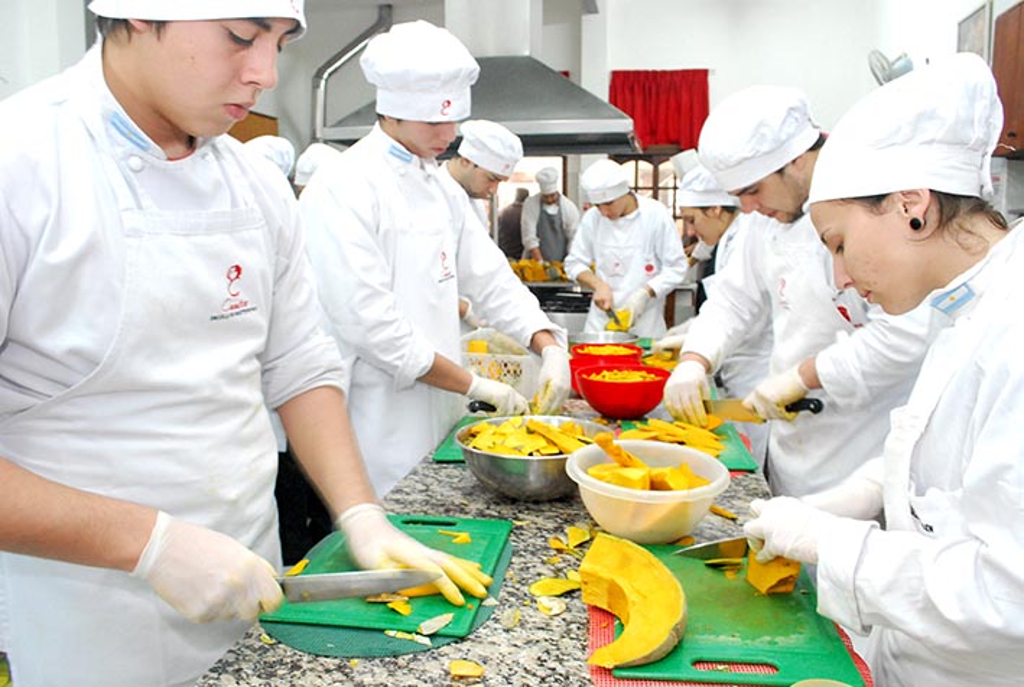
In the real scene, the surface at column 943, row 293 and the kitchen knife at column 351, row 583 are separated by 89cm, point to point.
Seen from the camera, the kitchen knife at column 351, row 583 lies at a depth of 146cm.
Relative to the camera, the white chef hat at column 916, row 134 sits at a depth of 149cm.
Depth-wise, of the pumpkin half and the large metal bowl at column 523, row 466, the nearer is the pumpkin half.
distance from the cream colored plastic bowl at column 647, row 504 to the large metal bowl at column 523, row 466 is roughly 27cm
The surface at column 228, row 45 is at a depth of 146cm.
Relative to the camera, the white disposable glove at column 406, row 553 sits at a depth of 157cm.
The camera is separated from the cream colored plastic bowl at column 647, row 504 by 165cm.
